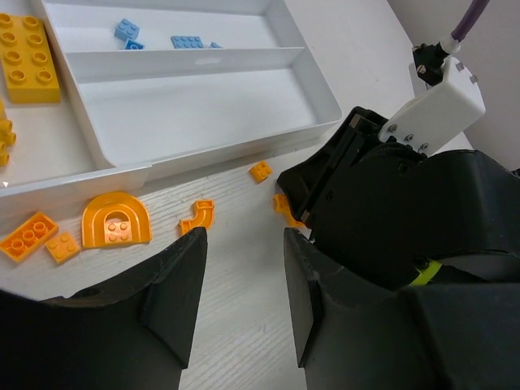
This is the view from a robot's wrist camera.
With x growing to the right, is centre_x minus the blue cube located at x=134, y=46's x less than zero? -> No
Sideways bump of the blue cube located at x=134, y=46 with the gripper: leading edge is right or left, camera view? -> Left
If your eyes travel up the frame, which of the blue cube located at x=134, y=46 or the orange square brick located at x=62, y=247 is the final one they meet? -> The blue cube
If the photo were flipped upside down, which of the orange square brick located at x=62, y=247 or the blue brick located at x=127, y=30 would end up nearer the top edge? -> The orange square brick
